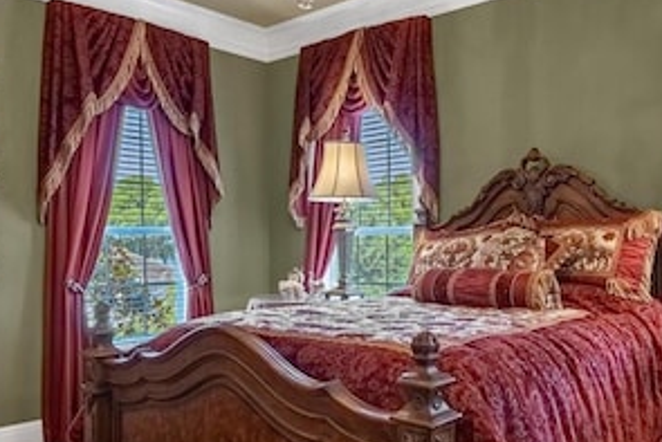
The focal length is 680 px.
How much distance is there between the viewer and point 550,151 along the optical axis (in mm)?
3735

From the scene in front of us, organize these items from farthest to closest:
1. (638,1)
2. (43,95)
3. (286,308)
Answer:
(43,95)
(638,1)
(286,308)

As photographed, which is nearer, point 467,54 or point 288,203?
point 467,54

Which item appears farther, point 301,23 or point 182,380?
point 301,23

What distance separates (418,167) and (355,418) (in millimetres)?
2700

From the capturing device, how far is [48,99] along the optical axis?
4.09 m

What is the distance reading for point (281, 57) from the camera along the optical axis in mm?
5296

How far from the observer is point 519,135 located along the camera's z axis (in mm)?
3884

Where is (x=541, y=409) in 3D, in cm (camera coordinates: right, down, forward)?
(59, 53, 184)

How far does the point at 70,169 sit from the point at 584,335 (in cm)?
316

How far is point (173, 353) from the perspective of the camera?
2.25 metres

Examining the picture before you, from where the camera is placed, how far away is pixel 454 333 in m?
2.15

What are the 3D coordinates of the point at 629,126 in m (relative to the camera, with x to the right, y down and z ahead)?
(1.52, -0.47, 3.45)

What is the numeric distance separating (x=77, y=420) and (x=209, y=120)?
2.14 m

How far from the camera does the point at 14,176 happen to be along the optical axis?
3.99m

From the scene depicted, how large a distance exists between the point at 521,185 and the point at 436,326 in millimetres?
1693

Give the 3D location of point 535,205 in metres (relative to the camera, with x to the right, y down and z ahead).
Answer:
(1.11, -0.08, 3.67)

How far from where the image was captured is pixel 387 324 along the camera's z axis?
239 cm

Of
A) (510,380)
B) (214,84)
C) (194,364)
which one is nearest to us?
(510,380)

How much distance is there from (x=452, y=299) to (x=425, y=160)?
1377 millimetres

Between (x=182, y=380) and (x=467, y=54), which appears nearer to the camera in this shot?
(x=182, y=380)

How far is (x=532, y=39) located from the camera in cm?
384

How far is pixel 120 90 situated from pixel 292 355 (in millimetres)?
2820
